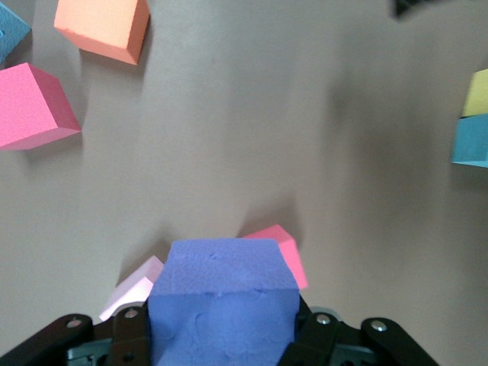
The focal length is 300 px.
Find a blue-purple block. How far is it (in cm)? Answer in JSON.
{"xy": [224, 297], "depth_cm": 10.9}
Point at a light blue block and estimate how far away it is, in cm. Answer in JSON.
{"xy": [470, 152], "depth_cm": 37.5}
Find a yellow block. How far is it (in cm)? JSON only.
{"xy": [476, 101], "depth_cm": 38.3}
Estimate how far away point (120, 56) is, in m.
0.302
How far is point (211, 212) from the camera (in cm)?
36.1
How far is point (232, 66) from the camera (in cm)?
34.1
